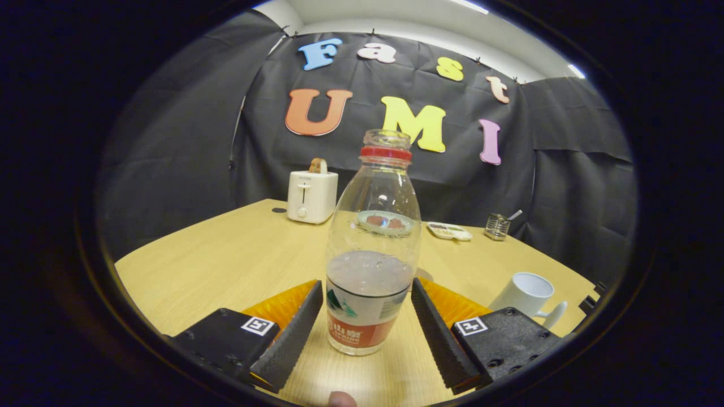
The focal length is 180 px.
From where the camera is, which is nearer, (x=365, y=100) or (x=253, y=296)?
(x=253, y=296)

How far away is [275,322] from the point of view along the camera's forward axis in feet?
0.240

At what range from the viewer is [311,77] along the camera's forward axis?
0.703 meters

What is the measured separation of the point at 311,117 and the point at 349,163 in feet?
1.087

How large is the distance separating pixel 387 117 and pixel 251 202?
0.840m

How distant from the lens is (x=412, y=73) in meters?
0.736

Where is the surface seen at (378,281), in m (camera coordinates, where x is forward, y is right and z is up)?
(0.104, 0.007, -0.054)

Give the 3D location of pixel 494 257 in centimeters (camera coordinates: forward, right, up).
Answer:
(42.2, 37.8, -17.7)

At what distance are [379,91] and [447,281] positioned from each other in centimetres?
96.0

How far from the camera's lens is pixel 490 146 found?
795mm

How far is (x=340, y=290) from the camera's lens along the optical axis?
0.353ft

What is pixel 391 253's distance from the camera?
0.344 ft

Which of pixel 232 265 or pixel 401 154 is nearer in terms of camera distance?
pixel 401 154

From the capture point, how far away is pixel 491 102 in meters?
0.746

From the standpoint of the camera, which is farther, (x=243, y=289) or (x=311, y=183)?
(x=311, y=183)

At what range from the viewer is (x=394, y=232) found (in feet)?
0.342

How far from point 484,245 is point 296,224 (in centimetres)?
63.9

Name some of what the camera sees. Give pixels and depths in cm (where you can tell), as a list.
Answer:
- cup [527,294]
- bottle [370,249]: 10.4 cm
- wooden table [226,260]: 25.6 cm
